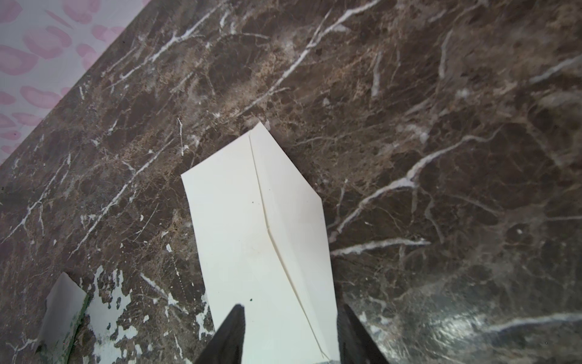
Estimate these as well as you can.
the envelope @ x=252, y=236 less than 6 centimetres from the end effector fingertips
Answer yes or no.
No
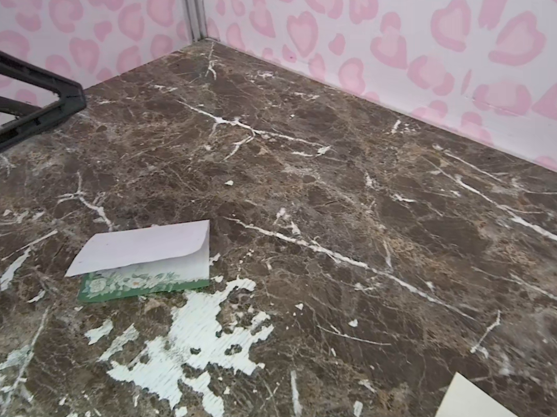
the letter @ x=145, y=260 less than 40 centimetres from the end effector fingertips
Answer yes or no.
Yes
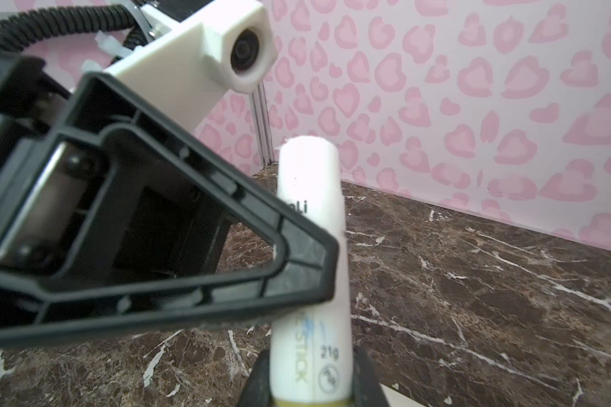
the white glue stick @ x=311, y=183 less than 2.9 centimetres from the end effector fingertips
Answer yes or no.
No
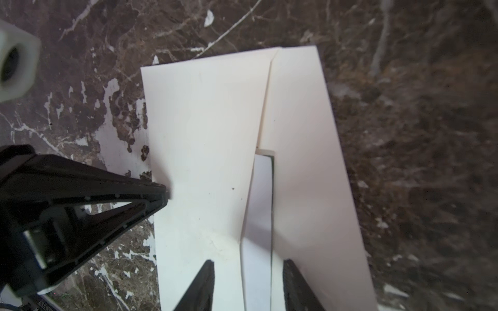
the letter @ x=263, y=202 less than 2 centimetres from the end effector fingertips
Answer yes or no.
No
